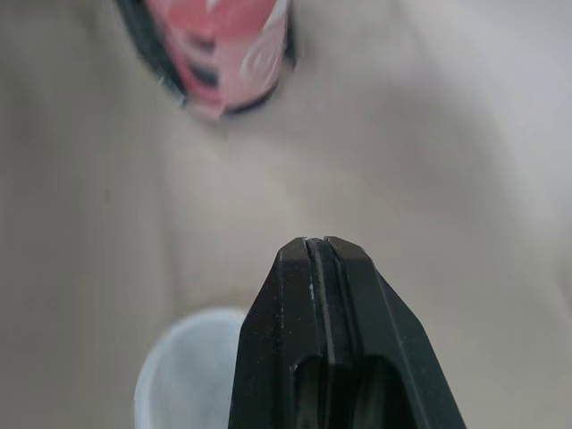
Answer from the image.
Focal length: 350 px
| camera range to pixel column 193, row 236 (cm) | 17.3 |
| range pixel column 147, row 28 to pixel column 213, row 122 (cm) | 5.5 |
| pixel column 242, row 341 depth estimate (cm) | 6.3 |
